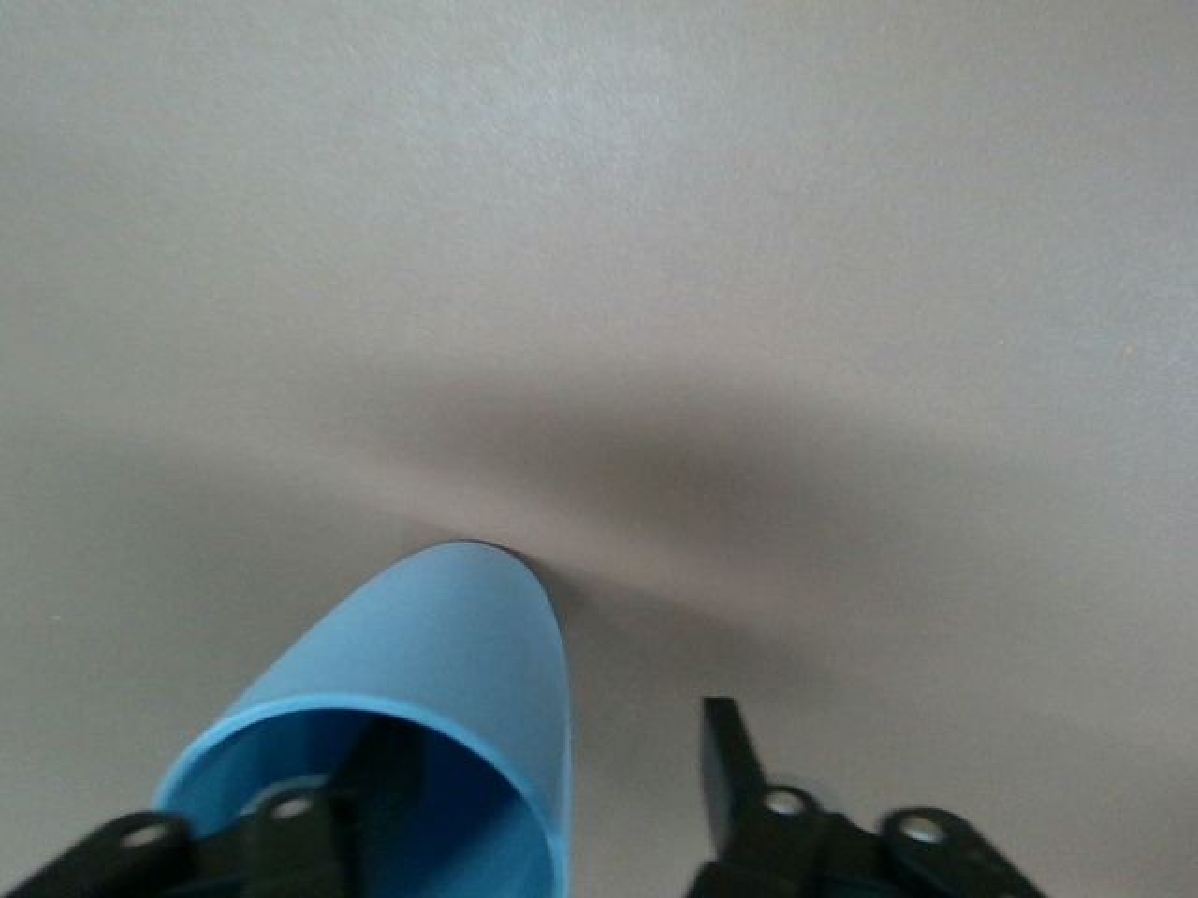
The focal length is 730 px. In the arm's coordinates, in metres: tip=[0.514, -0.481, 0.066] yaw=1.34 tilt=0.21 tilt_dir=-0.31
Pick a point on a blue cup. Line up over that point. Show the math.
Blue cup: pixel (446, 644)
Going straight down, the gripper lands at: (559, 731)
Gap right in the picture ≈ -0.022 m
Gap up in the picture ≈ 0.027 m
Picture right, in the arm's axes = (cos(yaw), sin(yaw)) = (cos(1.34), sin(1.34)) = (0.229, 0.973)
Picture up, in the arm's axes = (-sin(yaw), cos(yaw)) = (-0.973, 0.229)
Move = gap right * picture right + gap up * picture up = -0.022 * (0.229, 0.973) + 0.027 * (-0.973, 0.229) = (-0.031, -0.015) m
Target = tip + move = (0.514, -0.481) + (-0.031, -0.015) = (0.483, -0.496) m
Length of the move = sqrt((-0.031)^2 + (-0.015)^2) = 0.034 m
Lined up to begin with (within 0.02 m)? 0.034 >= 0.02, so no
